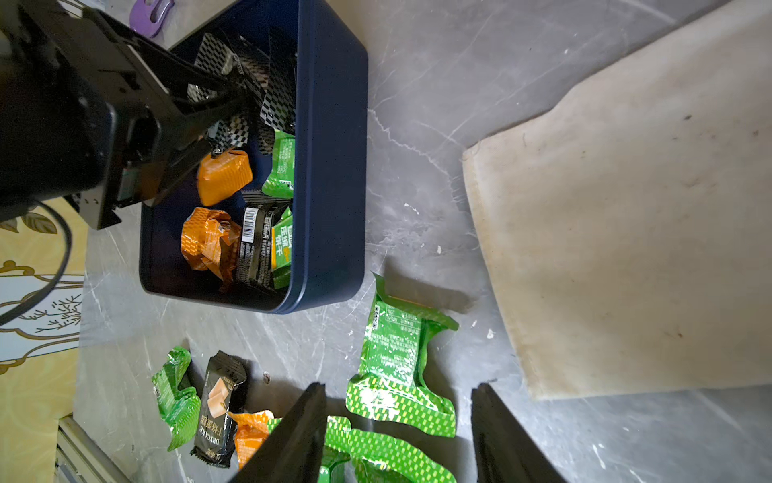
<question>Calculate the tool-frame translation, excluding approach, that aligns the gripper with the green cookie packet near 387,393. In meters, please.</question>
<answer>Left 0.005 m; down 0.065 m.</answer>
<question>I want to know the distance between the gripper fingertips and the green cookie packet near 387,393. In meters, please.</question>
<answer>0.082 m.</answer>
